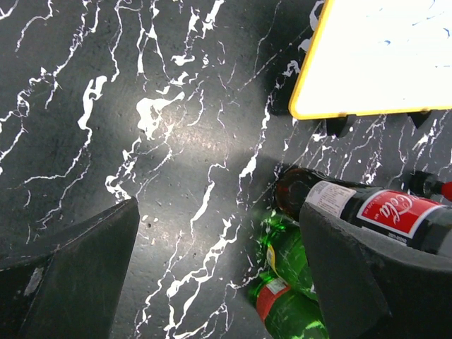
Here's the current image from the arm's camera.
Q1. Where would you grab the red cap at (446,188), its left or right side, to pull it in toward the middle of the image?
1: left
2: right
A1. 1

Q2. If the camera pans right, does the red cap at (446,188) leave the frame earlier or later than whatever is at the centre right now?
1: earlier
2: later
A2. 2

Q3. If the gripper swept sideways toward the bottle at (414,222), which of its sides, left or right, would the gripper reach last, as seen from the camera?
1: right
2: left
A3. 1

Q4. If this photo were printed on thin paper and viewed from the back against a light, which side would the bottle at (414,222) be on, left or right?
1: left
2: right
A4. 1

